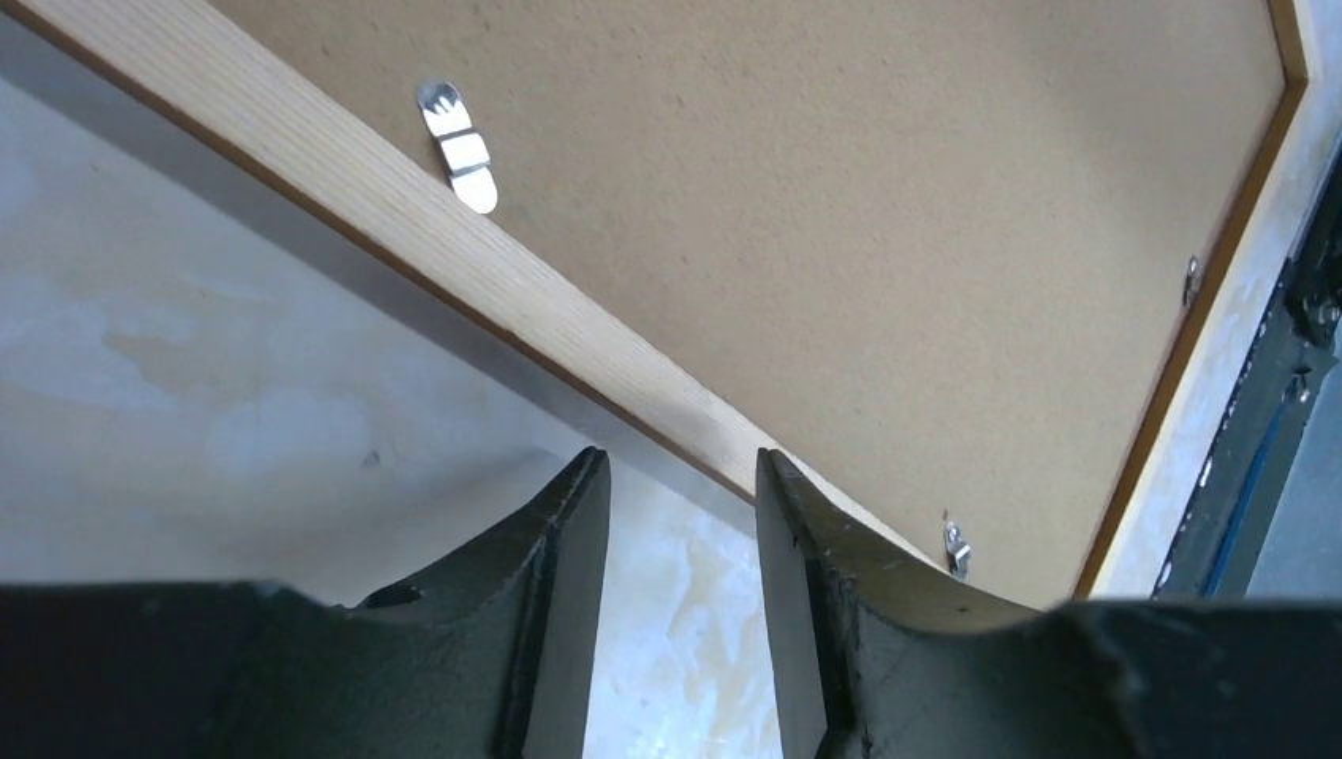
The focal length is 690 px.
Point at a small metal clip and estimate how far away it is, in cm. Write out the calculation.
Location: (450, 125)
Edge pixels: (434, 81), (487, 213)
Size in pixels = sqrt((487 - 434)^2 + (213 - 81)^2) = 142 px
Physical size ≈ 2.4 cm
Depth = focal length * physical size / size in pixels = 690 * 2.4 / 142 = 11.7 cm
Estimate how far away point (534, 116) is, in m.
0.131
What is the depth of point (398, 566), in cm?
14.1
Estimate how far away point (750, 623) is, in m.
0.200
